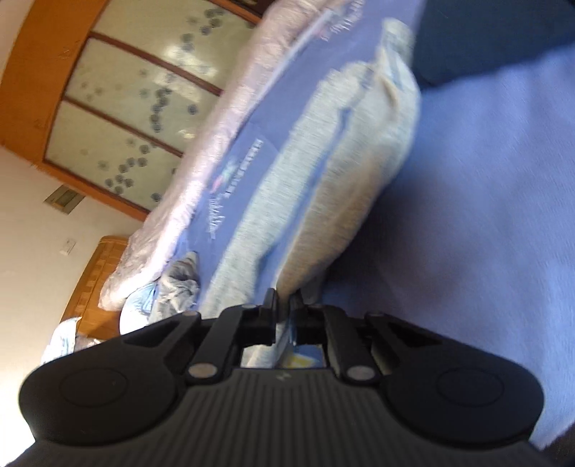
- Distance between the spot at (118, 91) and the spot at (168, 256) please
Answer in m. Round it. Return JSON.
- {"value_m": 1.7}
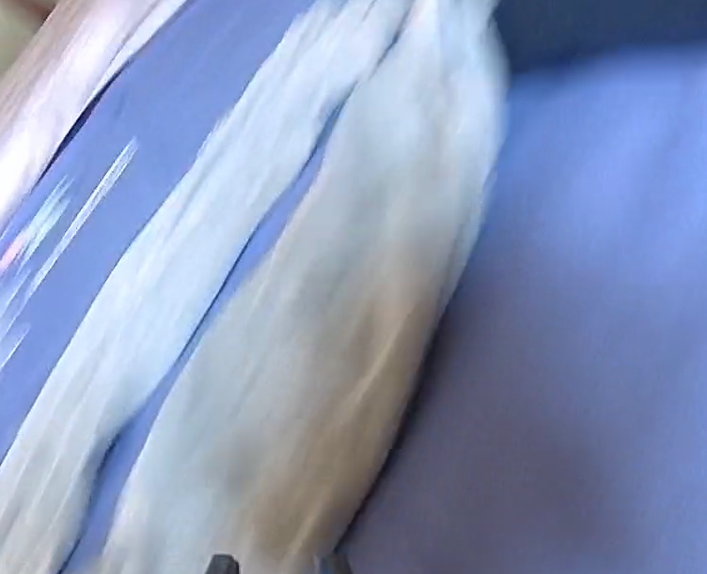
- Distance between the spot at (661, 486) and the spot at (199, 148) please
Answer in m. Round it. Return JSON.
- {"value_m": 0.4}
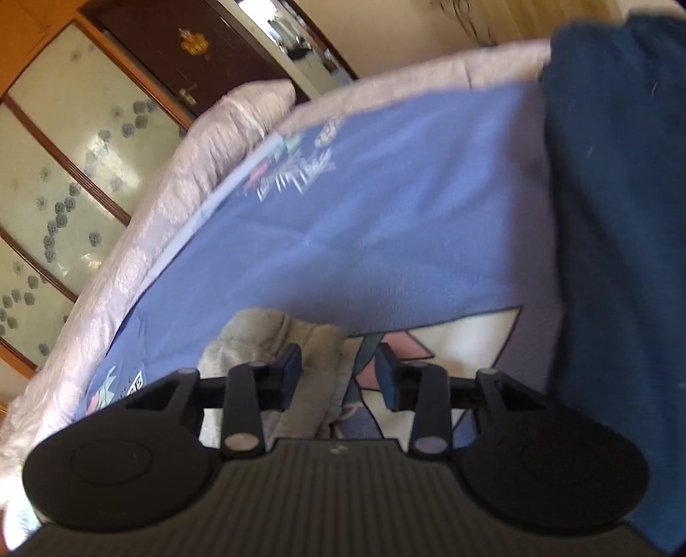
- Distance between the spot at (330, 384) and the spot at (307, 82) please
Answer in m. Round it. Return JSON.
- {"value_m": 2.7}
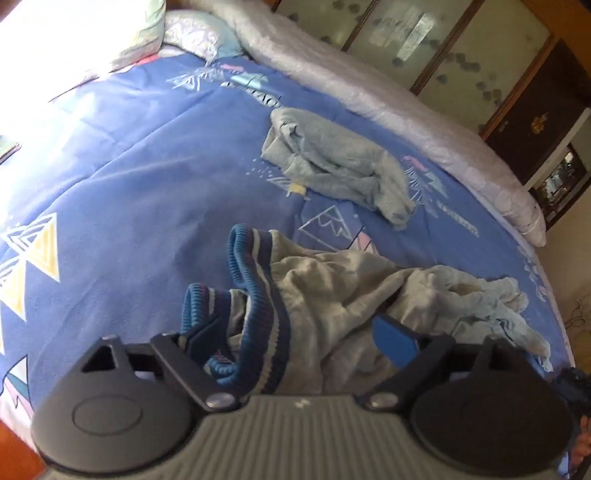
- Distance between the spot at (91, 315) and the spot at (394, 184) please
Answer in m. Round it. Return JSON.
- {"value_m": 0.4}
